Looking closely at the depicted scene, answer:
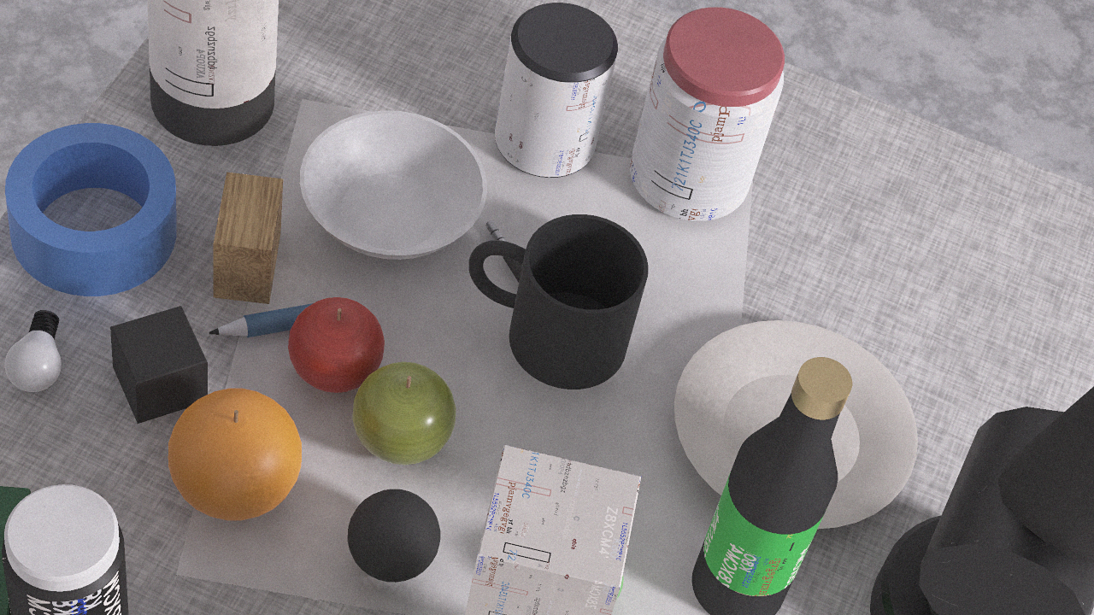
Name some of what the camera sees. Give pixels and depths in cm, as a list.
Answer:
- plate (757, 391): 140.2 cm

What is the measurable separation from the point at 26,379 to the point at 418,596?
28.3cm

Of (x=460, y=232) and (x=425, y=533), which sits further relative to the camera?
(x=460, y=232)

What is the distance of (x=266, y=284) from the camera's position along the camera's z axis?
1378 millimetres

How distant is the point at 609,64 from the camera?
1.42 metres

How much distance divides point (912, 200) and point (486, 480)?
40.8 cm

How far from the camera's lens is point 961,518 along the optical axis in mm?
1191

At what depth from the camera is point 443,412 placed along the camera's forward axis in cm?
130.3

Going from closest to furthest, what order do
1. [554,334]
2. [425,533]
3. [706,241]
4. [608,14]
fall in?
[425,533]
[554,334]
[706,241]
[608,14]

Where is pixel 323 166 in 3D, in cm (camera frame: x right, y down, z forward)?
(-15.5, -9.8, 144.5)

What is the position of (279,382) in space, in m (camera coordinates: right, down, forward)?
(-0.175, 0.049, 1.360)

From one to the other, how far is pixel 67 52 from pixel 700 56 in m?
1.39

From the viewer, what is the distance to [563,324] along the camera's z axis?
1.33 m

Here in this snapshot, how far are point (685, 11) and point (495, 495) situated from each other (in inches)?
70.23

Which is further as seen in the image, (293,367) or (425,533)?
(293,367)

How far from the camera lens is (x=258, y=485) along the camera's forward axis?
1.25 m

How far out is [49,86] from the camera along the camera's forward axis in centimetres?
255.4

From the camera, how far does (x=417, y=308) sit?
141.0 centimetres
